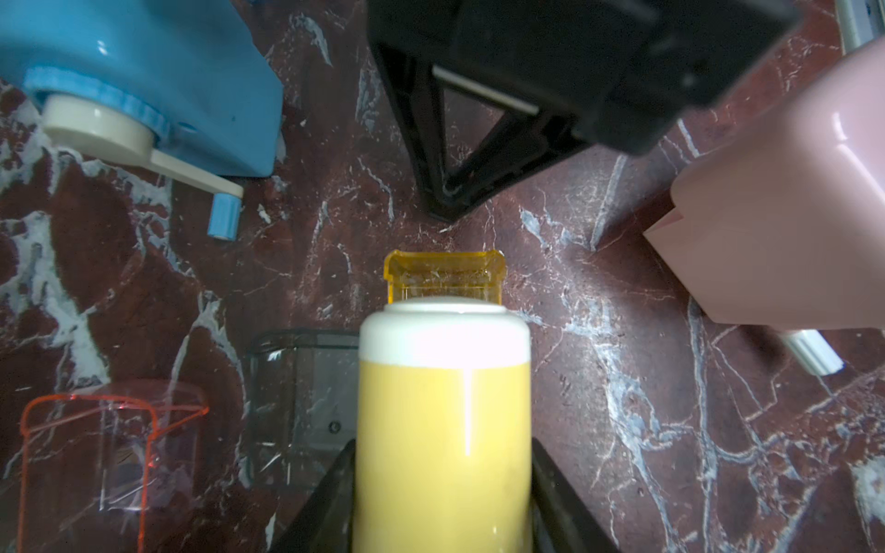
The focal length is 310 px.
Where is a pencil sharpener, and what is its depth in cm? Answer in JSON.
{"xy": [443, 420], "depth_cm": 6.7}
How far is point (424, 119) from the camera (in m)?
0.091
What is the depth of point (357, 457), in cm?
7.9
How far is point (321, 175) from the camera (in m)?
0.166
